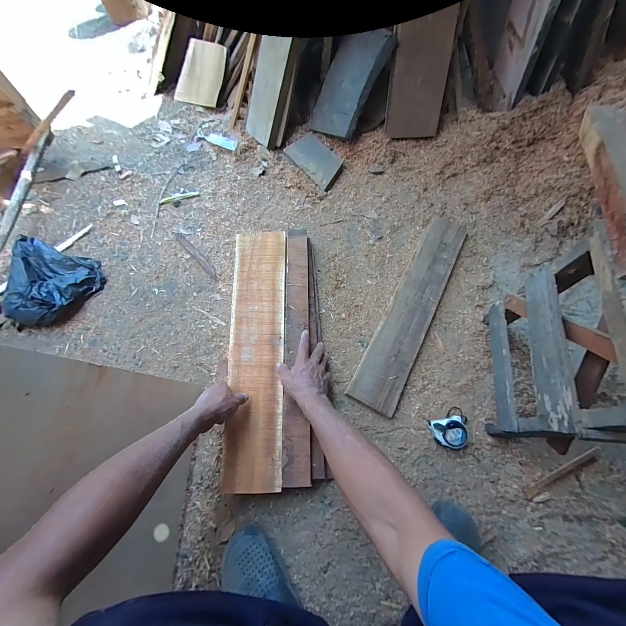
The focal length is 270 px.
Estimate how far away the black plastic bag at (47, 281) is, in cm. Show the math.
Edge pixels: (6, 282), (106, 282)
Physical size ≈ 26.7 cm
Size in pixels = 106 - 6 = 100 px
Distance = focal length × physical size / size in pixels = 270 × 26.7 / 100 = 72.1 cm
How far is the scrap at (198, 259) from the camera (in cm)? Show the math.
Edge pixels: (175, 232), (217, 277)
Physical size ≈ 18.3 cm
Size in pixels = √((217 - 175)² + (277 - 232)²) = 62 px
Distance = focal length × physical size / size in pixels = 270 × 18.3 / 62 = 79.7 cm
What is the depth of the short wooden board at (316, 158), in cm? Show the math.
Edge pixels: (292, 142), (334, 182)
Physical size ≈ 20.4 cm
Size in pixels = √((334 - 292)² + (182 - 142)²) = 58 px
Distance = focal length × physical size / size in pixels = 270 × 20.4 / 58 = 95.0 cm
